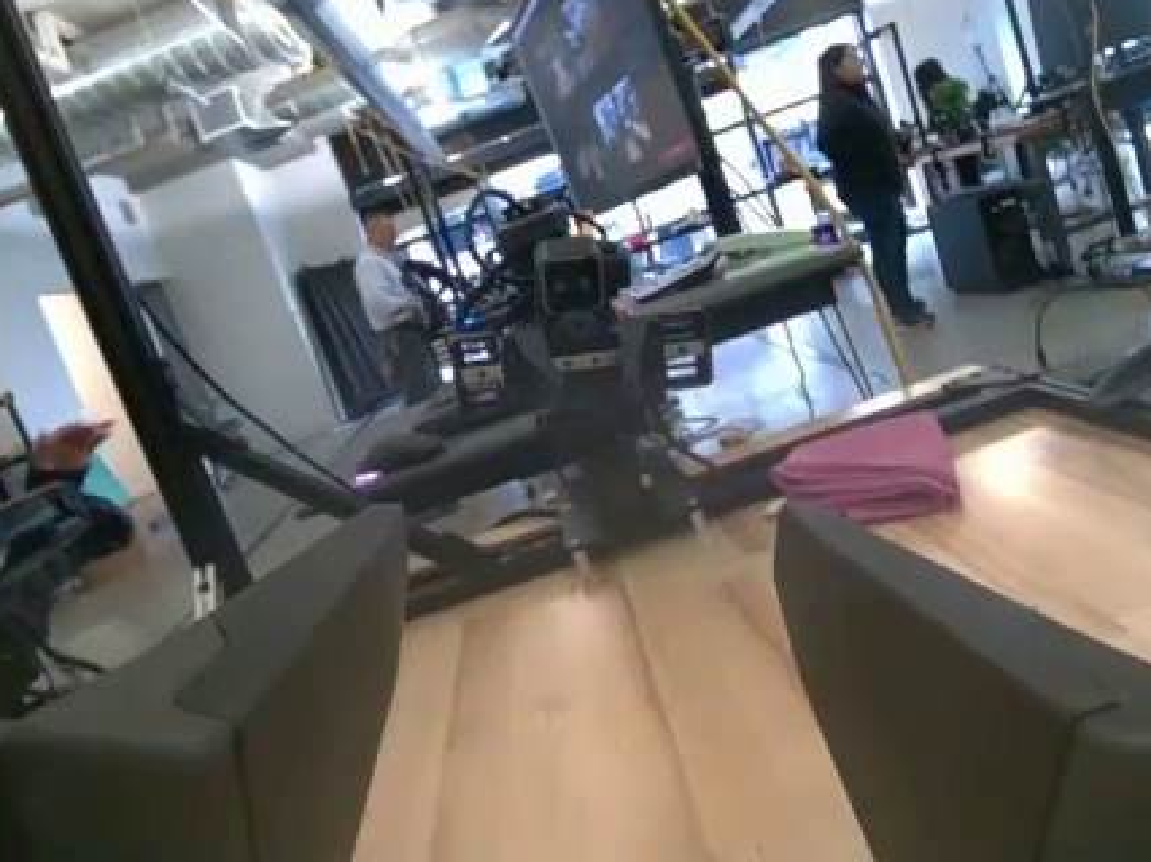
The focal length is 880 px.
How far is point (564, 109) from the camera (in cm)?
140.8
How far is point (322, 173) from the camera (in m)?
5.47
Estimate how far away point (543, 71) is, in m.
1.43
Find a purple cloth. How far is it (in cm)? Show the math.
Location: (872, 470)
Opposite edges: (788, 496), (950, 456)
Size in the image = √((950 - 788)² + (496 - 456)²) = 167 px
Physical size ≈ 12.4 cm
Distance = focal length × physical size / size in the image = 880 × 12.4 / 167 = 65.3 cm
